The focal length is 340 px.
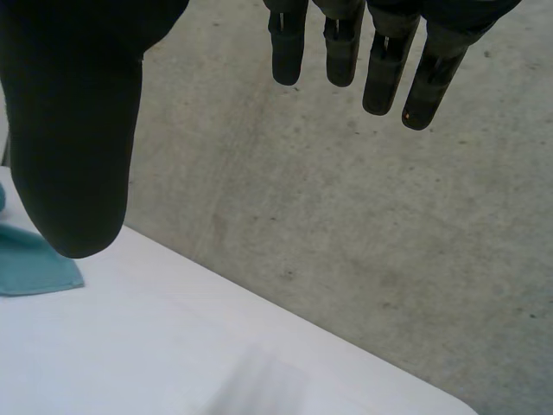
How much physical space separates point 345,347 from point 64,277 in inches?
20.65

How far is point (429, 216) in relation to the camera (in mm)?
637

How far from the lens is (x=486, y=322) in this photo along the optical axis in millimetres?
631

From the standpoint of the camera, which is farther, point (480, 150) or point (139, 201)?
point (139, 201)

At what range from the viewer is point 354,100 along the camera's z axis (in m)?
0.647

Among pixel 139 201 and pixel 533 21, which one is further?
pixel 139 201

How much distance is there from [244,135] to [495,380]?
2.239ft

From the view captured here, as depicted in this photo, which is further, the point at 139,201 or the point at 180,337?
the point at 139,201

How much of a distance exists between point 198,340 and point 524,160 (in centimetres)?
63.1

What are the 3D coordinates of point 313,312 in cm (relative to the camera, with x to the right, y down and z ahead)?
(8.3, 22.6, 71.4)

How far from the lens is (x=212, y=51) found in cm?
70.4

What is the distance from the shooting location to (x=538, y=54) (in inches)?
22.35

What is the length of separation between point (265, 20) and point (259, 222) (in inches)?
15.99

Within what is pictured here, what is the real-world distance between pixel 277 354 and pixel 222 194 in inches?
13.37

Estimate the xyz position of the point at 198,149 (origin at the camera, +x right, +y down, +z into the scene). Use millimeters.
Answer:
(-162, -120, 736)

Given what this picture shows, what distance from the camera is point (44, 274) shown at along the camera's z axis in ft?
1.732

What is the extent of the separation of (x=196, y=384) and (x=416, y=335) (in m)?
0.440

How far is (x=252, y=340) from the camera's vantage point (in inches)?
23.42

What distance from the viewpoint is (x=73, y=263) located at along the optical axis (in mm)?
590

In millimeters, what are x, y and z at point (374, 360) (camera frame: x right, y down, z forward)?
(200, 310, 671)

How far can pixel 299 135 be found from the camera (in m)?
0.680
